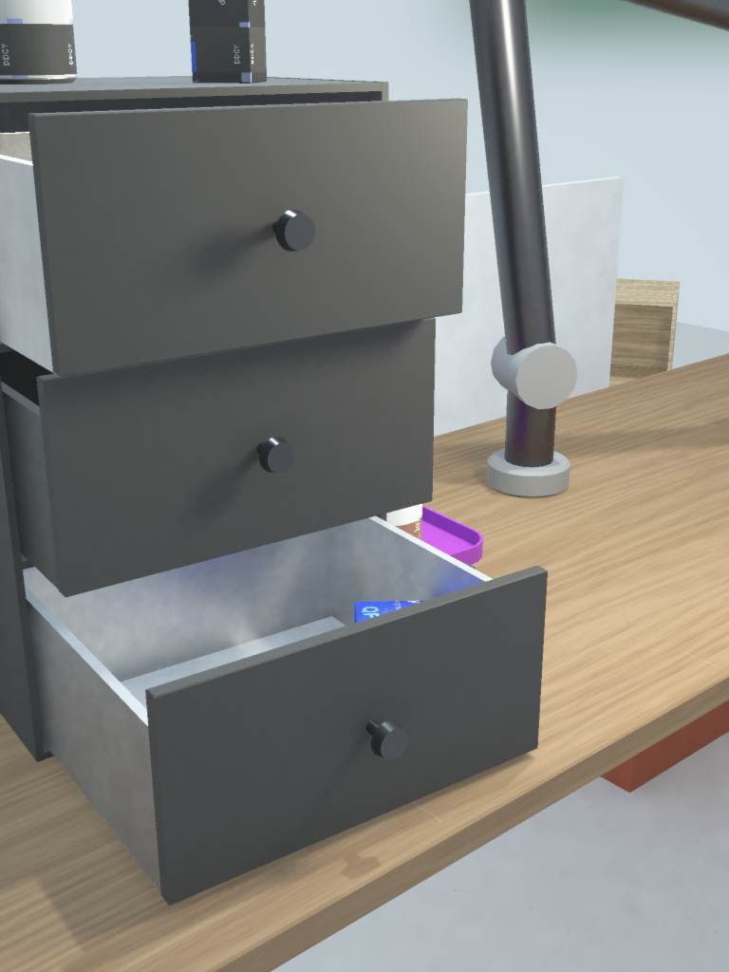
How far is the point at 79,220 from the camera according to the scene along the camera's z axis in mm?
728

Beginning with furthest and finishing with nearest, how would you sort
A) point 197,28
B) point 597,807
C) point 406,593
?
point 597,807 → point 406,593 → point 197,28

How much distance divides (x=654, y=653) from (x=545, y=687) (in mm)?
129

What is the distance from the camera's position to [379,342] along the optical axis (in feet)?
3.04

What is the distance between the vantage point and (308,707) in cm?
80.3

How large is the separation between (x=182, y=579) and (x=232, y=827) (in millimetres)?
313

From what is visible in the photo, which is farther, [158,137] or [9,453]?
[9,453]

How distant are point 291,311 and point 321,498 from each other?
0.17 meters

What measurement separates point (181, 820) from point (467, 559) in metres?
0.60

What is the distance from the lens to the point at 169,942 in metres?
0.76

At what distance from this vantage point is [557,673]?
42.76 inches

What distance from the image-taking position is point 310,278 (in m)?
0.84

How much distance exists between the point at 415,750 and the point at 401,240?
0.38m

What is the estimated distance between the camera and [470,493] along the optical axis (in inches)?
59.83

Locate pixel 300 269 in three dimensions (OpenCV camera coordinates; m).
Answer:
(-0.045, -0.152, 0.828)

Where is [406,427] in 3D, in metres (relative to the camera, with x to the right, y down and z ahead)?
(0.035, -0.048, 0.969)

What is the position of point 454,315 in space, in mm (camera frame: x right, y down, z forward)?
(162, -308, 2135)

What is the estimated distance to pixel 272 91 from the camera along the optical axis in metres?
0.90

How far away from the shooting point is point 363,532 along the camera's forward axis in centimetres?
109.4

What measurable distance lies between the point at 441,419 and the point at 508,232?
806 millimetres

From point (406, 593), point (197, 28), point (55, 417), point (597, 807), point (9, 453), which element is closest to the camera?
point (55, 417)

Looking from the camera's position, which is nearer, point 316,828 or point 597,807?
point 316,828
